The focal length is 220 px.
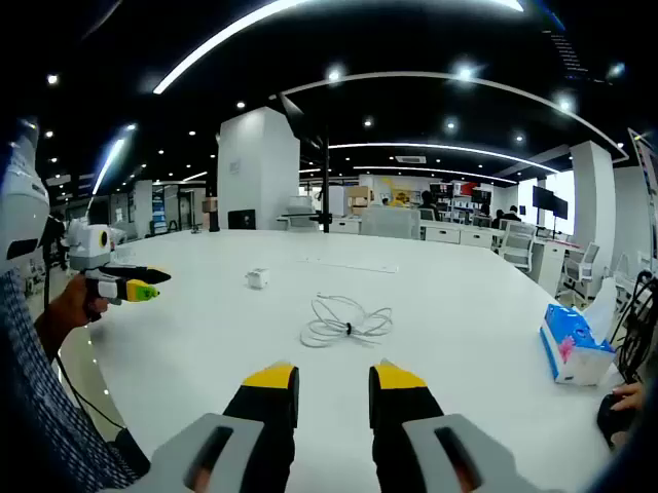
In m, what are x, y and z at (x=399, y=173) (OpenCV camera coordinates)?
(1.812, -2.348, 5.338)

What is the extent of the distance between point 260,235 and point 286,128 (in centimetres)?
265.7

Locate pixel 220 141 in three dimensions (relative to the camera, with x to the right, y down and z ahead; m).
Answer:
(-1.786, -1.902, 2.762)

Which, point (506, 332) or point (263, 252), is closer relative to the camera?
point (506, 332)

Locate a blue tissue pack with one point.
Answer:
(572,347)

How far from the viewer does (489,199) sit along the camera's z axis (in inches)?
162.31

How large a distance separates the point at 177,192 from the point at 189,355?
22.187 feet

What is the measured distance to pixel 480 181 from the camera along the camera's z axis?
5054mm

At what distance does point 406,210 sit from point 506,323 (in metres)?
1.427

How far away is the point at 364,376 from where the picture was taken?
20.2cm

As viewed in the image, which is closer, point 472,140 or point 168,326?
point 168,326

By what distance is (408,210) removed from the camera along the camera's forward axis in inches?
62.01

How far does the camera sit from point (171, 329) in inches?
9.94

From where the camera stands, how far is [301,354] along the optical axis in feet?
0.781

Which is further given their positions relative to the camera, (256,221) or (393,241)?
(256,221)

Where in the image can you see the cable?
(346, 323)

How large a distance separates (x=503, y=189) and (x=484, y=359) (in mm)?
7258

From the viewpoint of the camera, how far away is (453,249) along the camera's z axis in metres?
0.905

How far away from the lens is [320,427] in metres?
0.139
